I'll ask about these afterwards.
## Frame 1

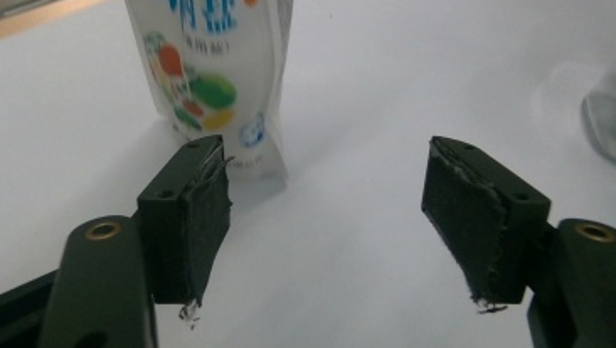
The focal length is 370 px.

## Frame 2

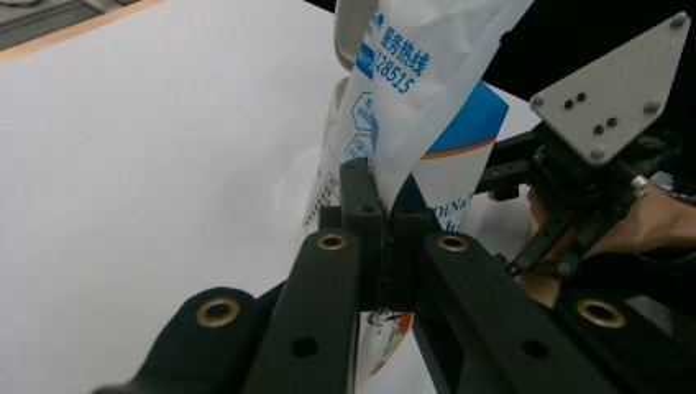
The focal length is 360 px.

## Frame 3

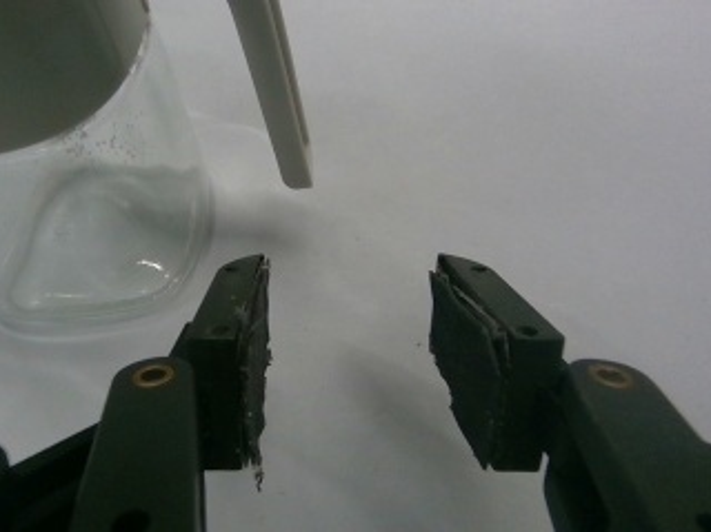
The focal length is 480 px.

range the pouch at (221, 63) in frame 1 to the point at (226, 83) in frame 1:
9 millimeters
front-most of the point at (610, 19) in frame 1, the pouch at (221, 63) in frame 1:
The pouch at (221, 63) in frame 1
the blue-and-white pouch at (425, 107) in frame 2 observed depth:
91 millimeters
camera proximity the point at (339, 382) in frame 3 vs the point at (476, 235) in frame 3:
The point at (339, 382) in frame 3
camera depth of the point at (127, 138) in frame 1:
217 millimeters
